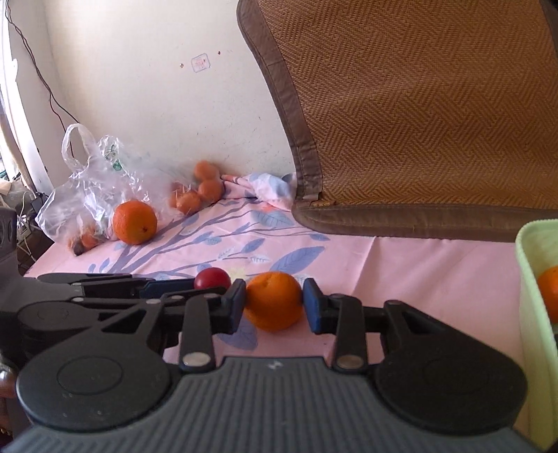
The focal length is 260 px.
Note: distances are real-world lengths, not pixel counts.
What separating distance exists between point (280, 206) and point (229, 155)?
141 millimetres

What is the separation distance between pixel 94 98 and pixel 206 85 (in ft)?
1.247

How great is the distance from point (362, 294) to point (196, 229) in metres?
0.240

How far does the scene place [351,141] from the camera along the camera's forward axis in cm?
28.9

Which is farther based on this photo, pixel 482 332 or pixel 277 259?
pixel 277 259

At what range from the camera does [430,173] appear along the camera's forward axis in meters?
0.246

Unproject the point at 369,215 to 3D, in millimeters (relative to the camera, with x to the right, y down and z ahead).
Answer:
(97, -8, 247)

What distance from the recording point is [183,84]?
1.187 feet

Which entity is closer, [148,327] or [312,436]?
[312,436]

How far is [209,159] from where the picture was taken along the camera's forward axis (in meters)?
0.431

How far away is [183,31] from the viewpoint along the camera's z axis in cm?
30.0

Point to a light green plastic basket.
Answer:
(533, 278)

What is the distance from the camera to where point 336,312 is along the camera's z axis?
0.095m

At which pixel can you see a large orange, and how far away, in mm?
(134, 222), 324 mm

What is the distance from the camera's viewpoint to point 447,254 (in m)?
0.179

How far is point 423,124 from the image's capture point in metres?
0.227

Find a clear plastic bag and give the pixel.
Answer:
(87, 181)

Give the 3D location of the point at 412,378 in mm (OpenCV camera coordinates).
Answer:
(32, 36, 45)

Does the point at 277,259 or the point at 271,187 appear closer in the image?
the point at 277,259

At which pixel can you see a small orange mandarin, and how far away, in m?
(273,305), 0.131 m

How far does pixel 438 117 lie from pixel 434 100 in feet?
0.059
